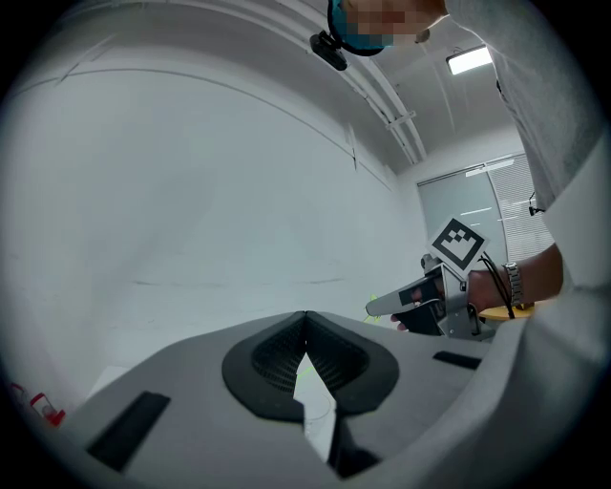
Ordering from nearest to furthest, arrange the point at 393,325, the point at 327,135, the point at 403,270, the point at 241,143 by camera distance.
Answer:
the point at 241,143 < the point at 327,135 < the point at 393,325 < the point at 403,270

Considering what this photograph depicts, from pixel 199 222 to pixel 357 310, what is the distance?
1.037 meters

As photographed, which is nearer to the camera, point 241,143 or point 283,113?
point 241,143

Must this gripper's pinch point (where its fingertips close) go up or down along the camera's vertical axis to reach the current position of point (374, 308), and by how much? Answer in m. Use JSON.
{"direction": "down", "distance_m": 0.048}

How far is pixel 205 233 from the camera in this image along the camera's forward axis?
45.7 centimetres

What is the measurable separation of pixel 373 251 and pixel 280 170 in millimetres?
948

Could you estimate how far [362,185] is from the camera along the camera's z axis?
1179mm

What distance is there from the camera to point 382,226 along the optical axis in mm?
1304

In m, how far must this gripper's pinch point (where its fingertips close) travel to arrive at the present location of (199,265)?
0.491

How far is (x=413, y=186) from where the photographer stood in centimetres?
174.0

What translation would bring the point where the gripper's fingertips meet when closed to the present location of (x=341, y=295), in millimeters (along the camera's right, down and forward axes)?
(217, 269, 723)

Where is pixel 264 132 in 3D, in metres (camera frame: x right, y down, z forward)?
(-0.213, -0.599, 0.652)

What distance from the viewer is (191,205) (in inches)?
17.01

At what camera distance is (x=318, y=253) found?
768 mm

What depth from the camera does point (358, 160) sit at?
1.209m

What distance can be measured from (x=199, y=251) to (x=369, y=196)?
134.2 cm

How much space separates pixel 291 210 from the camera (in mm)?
698

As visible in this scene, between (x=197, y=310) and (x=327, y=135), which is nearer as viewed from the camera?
(x=197, y=310)

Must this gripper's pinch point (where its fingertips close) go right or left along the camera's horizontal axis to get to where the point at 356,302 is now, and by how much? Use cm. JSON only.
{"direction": "right", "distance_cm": 35.0}

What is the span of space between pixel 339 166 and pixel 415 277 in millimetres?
1723

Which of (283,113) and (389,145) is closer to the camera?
(283,113)

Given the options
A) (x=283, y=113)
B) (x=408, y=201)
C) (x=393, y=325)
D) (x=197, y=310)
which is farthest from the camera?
(x=408, y=201)

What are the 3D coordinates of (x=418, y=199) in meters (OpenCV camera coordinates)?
(1.621, -0.622, 1.684)

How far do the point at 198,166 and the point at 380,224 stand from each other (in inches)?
55.93

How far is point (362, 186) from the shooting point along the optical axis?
117.6 centimetres

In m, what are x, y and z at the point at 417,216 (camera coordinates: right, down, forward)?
(1.578, -0.370, 1.688)

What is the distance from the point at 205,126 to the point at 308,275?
2.843 ft
